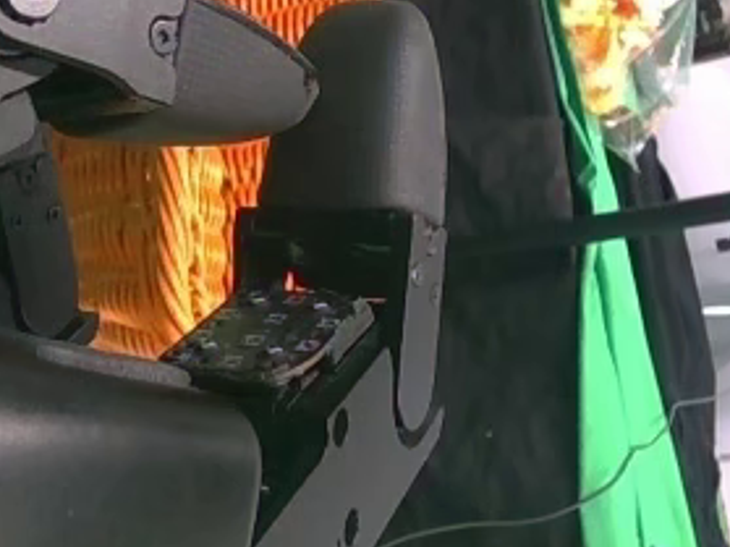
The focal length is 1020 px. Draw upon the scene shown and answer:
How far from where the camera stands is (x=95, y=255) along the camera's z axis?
322mm

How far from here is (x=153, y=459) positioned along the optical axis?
98 millimetres

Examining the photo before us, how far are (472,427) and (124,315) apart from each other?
64.4 centimetres

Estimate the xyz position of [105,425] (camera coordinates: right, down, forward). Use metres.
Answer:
(-0.024, 0.014, 0.094)

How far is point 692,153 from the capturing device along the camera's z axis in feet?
6.530

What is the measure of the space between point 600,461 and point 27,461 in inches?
33.56

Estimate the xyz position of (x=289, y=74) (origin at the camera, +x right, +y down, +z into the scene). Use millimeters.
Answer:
(-12, -30, 154)

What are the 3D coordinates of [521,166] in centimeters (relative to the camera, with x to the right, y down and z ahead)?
(14.5, -10.1, 96.4)

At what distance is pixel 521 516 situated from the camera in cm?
88.6

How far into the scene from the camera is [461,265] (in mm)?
963

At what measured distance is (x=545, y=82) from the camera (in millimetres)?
973

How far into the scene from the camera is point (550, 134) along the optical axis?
95.9 centimetres

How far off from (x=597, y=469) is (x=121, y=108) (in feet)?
2.666

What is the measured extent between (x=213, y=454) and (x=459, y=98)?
92.6cm

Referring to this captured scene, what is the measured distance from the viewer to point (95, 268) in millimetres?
322

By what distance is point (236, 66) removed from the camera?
14.2 cm
